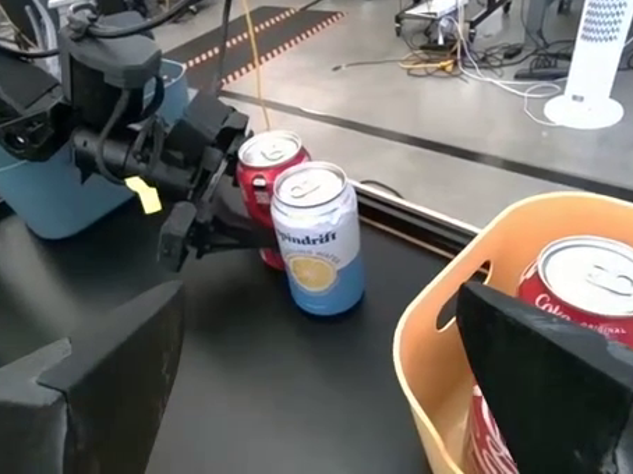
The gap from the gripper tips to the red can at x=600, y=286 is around 0.186 m.
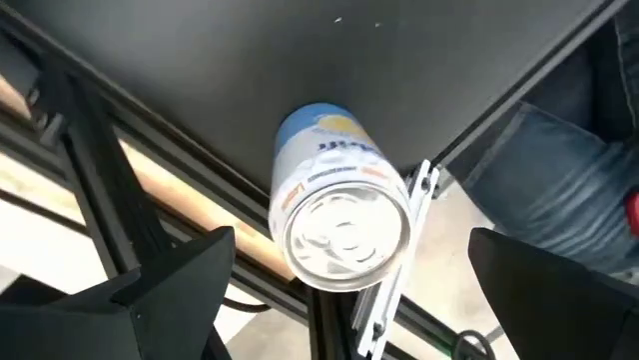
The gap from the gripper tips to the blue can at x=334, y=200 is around 0.019 m.
